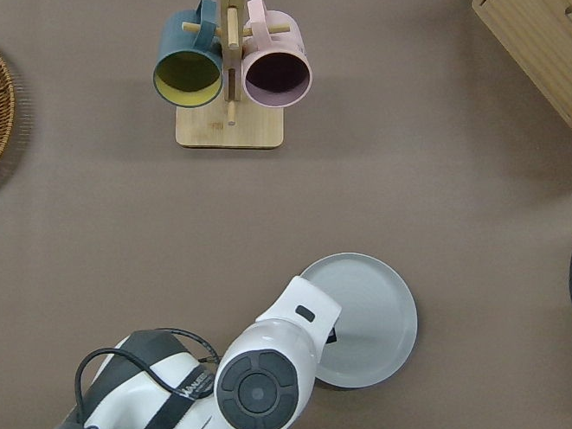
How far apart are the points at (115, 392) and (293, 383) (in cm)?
15.8
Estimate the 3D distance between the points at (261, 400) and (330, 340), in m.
0.27
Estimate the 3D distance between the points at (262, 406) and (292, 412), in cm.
2.5
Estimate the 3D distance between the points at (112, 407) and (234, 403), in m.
0.11
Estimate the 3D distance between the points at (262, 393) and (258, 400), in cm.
0.7
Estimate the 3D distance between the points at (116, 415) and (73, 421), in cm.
4.1
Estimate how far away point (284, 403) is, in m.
0.49
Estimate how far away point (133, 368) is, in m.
0.54
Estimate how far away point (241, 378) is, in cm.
49.7
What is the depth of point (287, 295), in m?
0.65
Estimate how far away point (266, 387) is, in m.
0.49
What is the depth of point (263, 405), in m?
0.49
